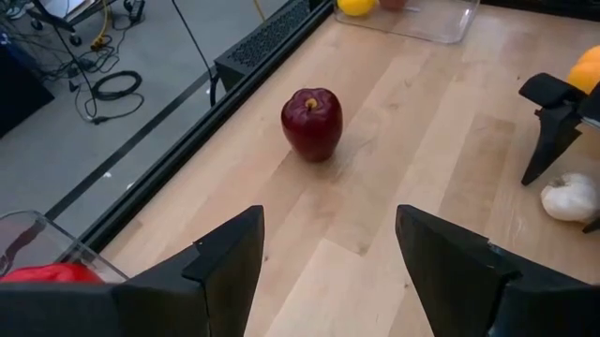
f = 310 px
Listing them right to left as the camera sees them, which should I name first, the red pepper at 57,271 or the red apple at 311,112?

the red apple

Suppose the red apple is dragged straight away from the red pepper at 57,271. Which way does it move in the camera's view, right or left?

right

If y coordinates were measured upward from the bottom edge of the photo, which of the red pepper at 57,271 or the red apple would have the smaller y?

the red pepper

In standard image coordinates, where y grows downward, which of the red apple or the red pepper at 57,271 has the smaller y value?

the red apple

